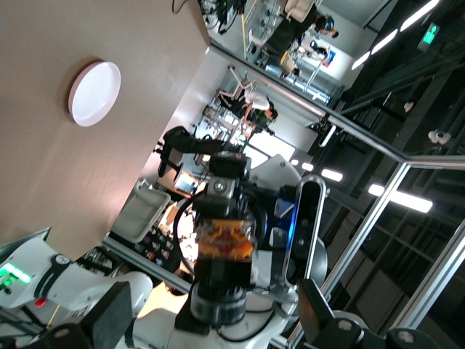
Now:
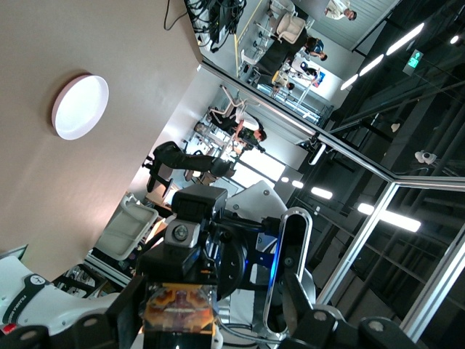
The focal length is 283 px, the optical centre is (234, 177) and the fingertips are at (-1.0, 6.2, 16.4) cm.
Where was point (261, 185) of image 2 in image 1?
[277, 157]
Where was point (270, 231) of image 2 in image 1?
[288, 197]
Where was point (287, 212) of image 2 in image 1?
[303, 179]
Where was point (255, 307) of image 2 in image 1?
[272, 271]
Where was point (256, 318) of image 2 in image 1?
[273, 280]
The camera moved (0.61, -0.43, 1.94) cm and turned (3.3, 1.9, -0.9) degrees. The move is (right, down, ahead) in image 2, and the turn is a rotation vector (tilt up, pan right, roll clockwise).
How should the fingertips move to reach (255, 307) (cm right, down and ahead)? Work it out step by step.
In image 1: (272, 271)
Lens distortion: small, but the parallax is too slight for a reliable depth
Depth by eye ~ 22.9 cm
Right of the camera = (x - centre x) * depth / focal length = (255 - 234) * 22.9 / 283 = 1.7 cm
Down from the camera = (y - centre y) * depth / focal length = (307 - 177) * 22.9 / 283 = 10.5 cm
From the fingertips = (right, down, depth) - fingertips = (1.7, 10.5, 22.9) - (-1.0, 6.2, 16.4) = (2.7, 4.3, 6.5) cm
Between the fingers? no
